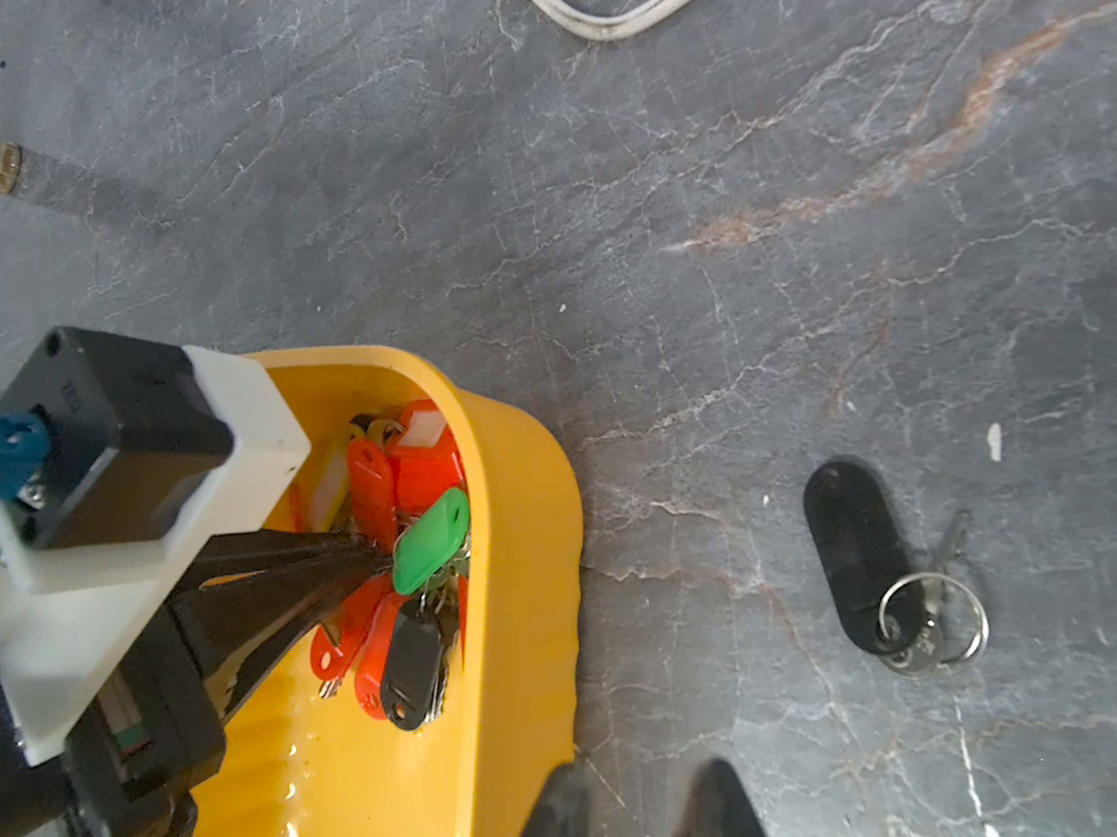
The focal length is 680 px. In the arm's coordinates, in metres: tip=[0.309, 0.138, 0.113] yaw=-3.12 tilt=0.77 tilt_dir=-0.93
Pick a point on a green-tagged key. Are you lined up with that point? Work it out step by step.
Green-tagged key: at (434, 539)
Spot straight below the gripper: (835, 638)
Error right in the image ≈ -0.131 m
Error up in the image ≈ 0.022 m
Image right, in the arm's axes = (cos(yaw), sin(yaw)) = (cos(-3.12), sin(-3.12)) = (-1.000, -0.022)
Image up, in the arm's axes = (-sin(yaw), cos(yaw)) = (0.022, -1.000)
Move = error right × image right + error up × image up = -0.131 × (-1.000, -0.022) + 0.022 × (0.022, -1.000) = (0.131, -0.019) m
Goal = tip + move = (0.309, 0.138) + (0.131, -0.019) = (0.440, 0.119) m
Length of the move = √(0.131² + (-0.019)²) = 0.132 m
Lined up (within 0.02 m)? 0.132 ≥ 0.02, so no
